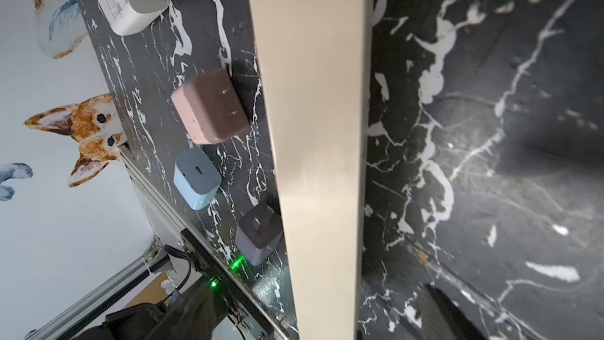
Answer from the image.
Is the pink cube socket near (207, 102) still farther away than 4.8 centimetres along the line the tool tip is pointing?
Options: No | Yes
Yes
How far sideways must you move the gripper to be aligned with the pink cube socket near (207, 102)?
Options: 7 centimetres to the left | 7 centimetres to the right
7 centimetres to the left
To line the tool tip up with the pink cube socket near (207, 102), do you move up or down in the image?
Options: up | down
up
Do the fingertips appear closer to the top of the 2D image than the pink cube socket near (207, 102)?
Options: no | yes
no
